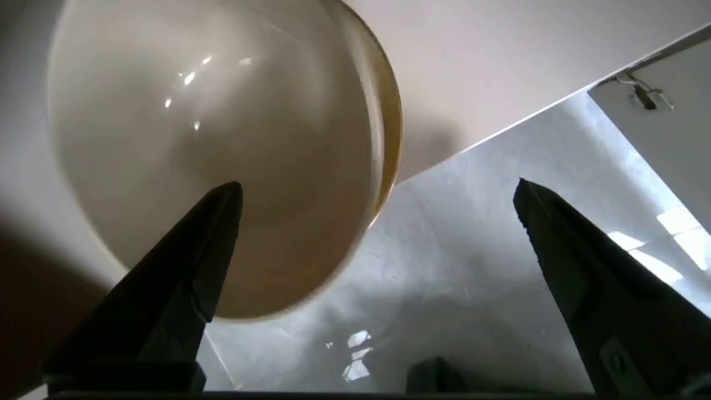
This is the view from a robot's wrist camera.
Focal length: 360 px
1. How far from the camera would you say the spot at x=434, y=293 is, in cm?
approx. 62.3 centimeters
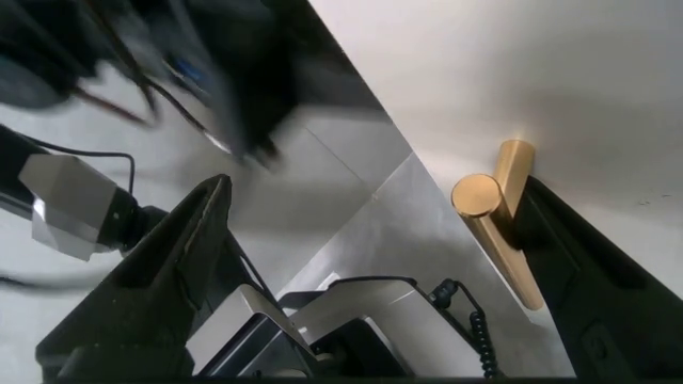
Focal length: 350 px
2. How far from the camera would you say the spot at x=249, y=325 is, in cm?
approx. 37.5 centimeters
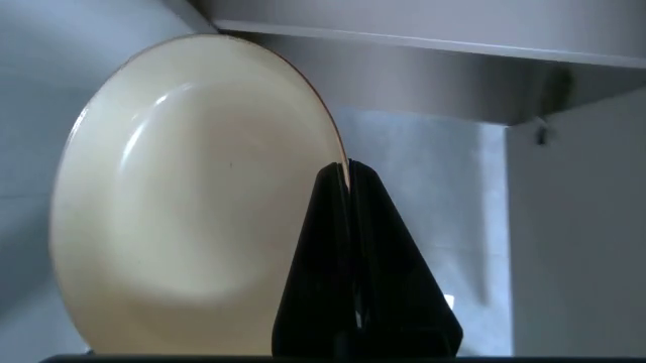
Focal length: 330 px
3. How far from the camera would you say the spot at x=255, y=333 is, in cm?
approx. 15.9 centimeters
